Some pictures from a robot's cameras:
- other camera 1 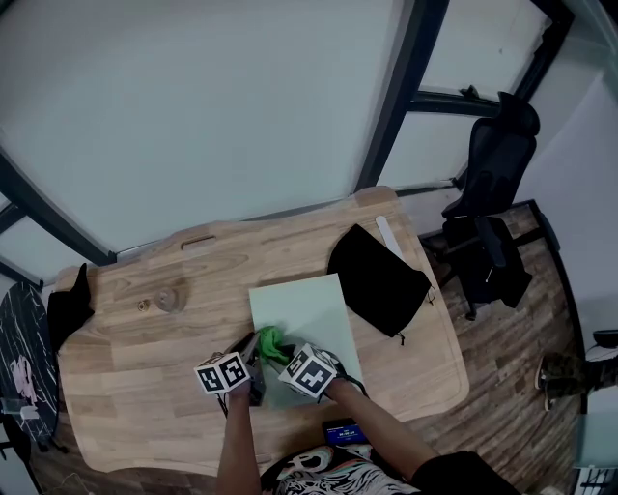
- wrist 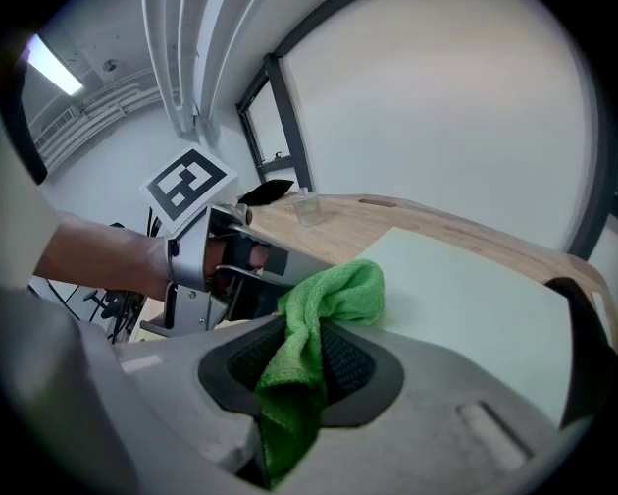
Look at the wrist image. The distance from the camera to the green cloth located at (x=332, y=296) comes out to 0.10 meters.
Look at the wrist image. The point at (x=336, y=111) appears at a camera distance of 0.67 meters.
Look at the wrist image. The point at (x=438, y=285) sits 0.11 meters from the camera.
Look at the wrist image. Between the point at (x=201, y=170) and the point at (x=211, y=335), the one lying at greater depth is the point at (x=201, y=170).
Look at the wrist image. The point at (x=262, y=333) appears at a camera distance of 0.08 meters.
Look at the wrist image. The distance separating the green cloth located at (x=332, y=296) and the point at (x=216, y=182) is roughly 0.12 meters.
